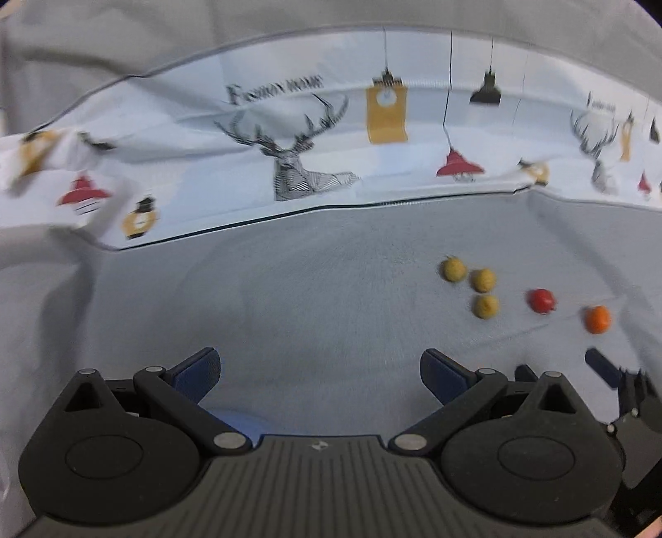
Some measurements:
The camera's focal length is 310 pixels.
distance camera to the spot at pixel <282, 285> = 34.3 centimeters
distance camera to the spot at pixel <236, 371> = 30.0 centimeters
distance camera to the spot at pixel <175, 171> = 41.3 centimeters
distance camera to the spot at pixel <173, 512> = 3.6 centimeters
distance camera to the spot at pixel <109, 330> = 31.5 centimeters
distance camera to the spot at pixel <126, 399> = 7.9 centimeters
